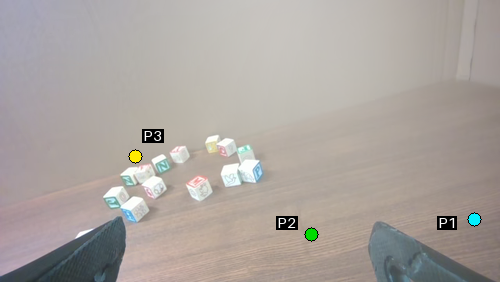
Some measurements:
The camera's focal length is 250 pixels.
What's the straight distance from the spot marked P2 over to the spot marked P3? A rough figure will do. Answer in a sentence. A straight line from the spot marked P2 to the spot marked P3 would be 0.50 meters long.
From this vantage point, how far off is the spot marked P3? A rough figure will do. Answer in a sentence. Along the camera's viewing axis, the spot marked P3 is 0.64 meters out.
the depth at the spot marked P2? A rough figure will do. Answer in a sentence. The photo places the spot marked P2 at a depth of 0.32 meters.
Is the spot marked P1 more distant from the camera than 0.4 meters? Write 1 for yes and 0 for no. 0
